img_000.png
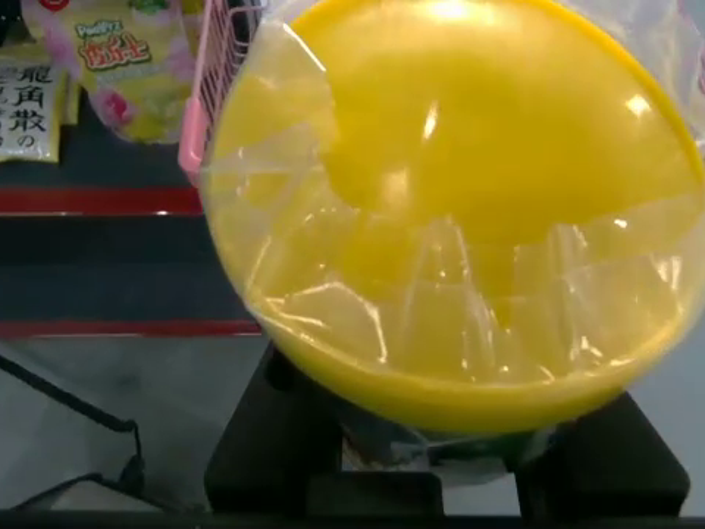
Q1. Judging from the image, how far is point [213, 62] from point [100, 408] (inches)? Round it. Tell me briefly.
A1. roughly 33 in

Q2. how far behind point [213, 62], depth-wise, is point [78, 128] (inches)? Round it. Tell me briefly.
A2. by 8 in

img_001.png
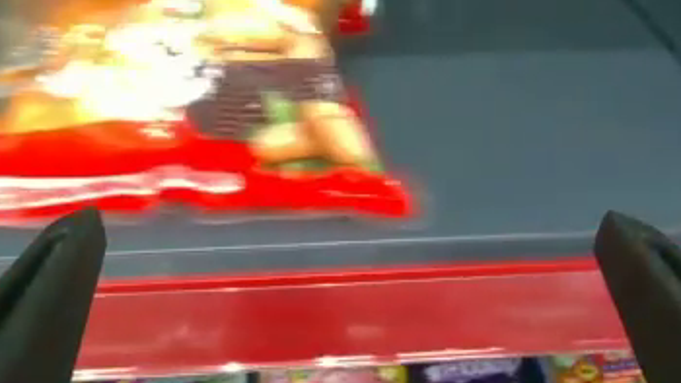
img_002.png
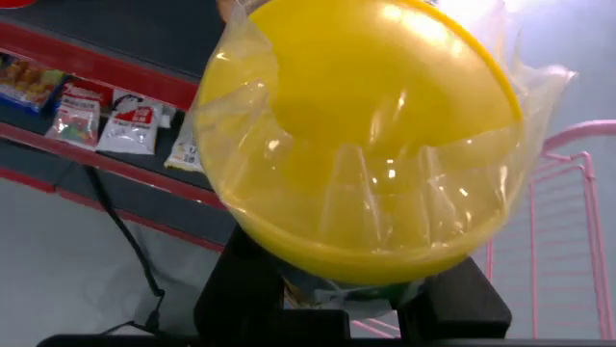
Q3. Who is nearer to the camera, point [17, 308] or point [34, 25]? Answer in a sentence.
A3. I'd say point [34, 25].

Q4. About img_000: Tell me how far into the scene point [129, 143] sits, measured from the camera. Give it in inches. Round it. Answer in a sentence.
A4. Its depth is about 26 in.

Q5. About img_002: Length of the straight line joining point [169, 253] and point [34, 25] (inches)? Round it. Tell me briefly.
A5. Somewhere around 37 in.

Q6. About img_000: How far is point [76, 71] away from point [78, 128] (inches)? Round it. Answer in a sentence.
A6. It's about 5 in.

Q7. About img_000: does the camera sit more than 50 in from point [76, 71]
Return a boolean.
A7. False

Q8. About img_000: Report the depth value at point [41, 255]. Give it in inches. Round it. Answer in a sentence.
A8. It's roughly 41 in from the lens.

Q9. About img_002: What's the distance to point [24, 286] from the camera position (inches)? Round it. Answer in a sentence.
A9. Point [24, 286] sits about 43 in away.

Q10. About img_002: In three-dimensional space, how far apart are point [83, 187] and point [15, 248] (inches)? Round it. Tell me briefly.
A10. Looks like 12 in.

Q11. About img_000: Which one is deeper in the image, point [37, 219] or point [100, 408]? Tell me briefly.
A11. Probably point [100, 408].

